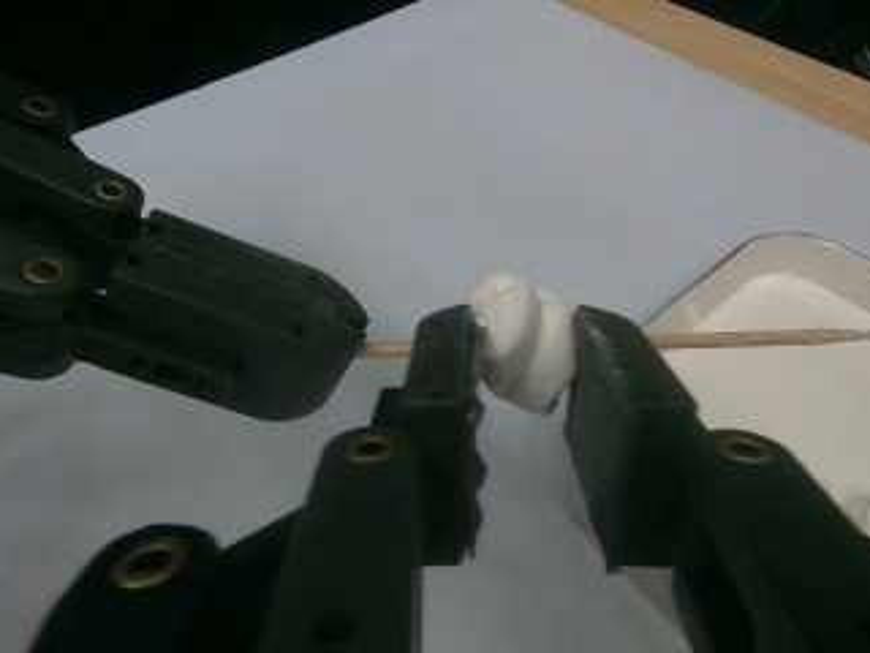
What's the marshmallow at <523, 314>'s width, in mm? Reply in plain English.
A grasp on the marshmallow at <523, 314> requires a jaw opening of about 14 mm.
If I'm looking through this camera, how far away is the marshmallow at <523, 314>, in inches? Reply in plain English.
The marshmallow at <523, 314> has a depth from the camera of 3.7 in.
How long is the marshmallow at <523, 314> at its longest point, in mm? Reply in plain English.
The longest visible dimension of the marshmallow at <523, 314> is 21 mm.
